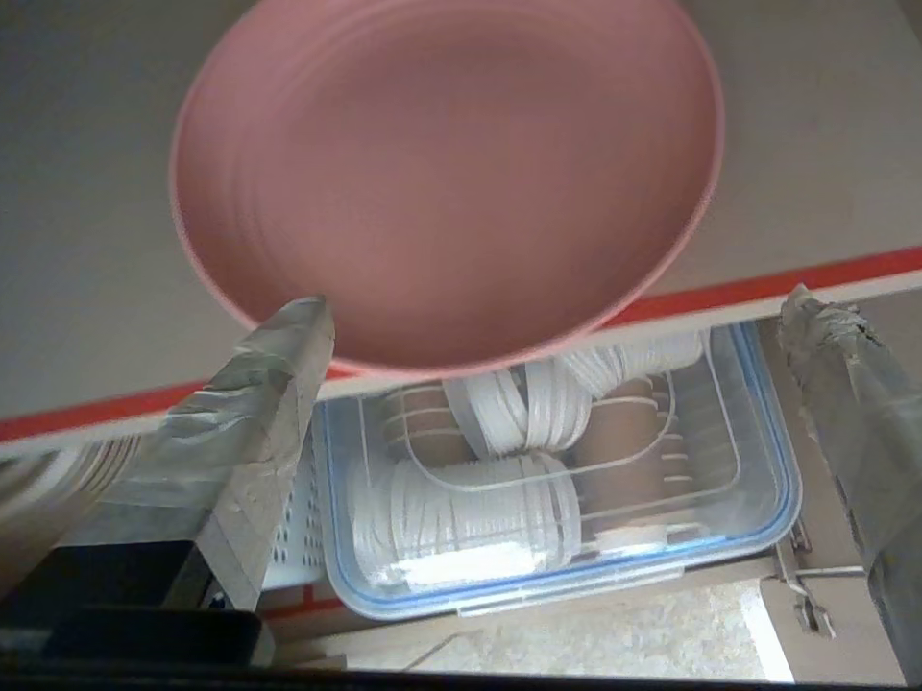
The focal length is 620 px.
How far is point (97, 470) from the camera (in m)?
0.355
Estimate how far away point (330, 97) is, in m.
0.270
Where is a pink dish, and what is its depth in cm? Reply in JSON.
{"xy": [444, 166], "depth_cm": 25.4}
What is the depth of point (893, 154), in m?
0.230
